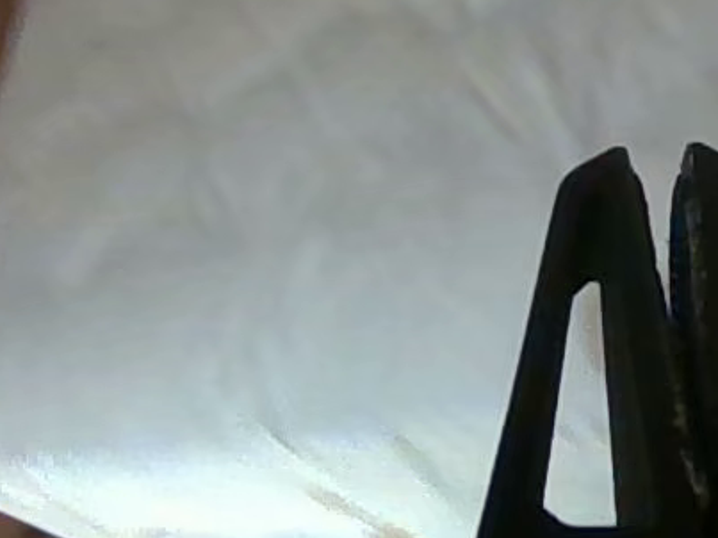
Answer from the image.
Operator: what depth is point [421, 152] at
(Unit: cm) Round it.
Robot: Estimated at 74 centimetres.
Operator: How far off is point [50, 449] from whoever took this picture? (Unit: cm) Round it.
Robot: Its depth is about 107 centimetres.
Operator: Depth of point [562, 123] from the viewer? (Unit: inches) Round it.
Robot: Maybe 25 inches.
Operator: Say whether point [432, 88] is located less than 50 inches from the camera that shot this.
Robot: yes
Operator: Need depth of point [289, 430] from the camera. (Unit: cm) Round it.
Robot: Approximately 79 centimetres.
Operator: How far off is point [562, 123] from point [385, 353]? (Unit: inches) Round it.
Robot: That's roughly 7 inches.
